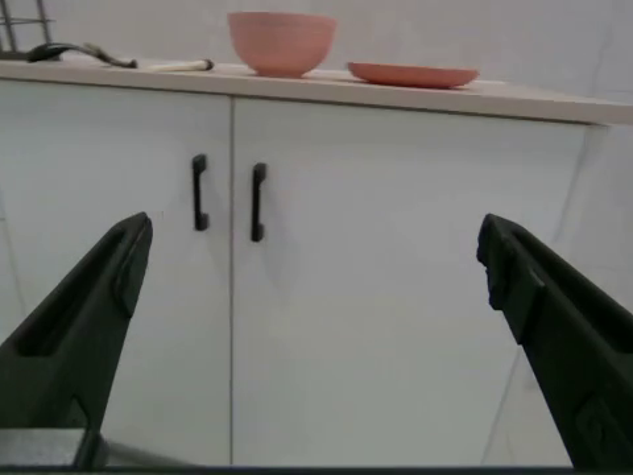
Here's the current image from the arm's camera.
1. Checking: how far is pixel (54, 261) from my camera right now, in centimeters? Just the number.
67.5
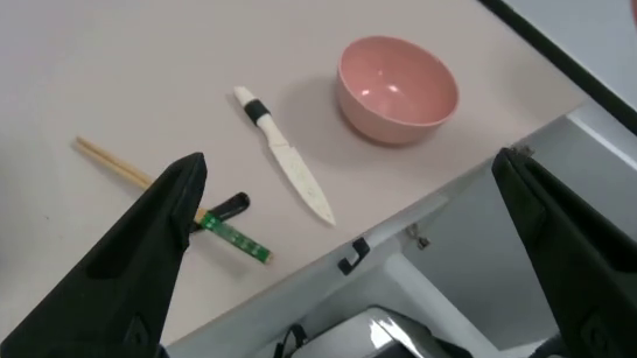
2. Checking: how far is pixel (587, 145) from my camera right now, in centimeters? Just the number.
63.5
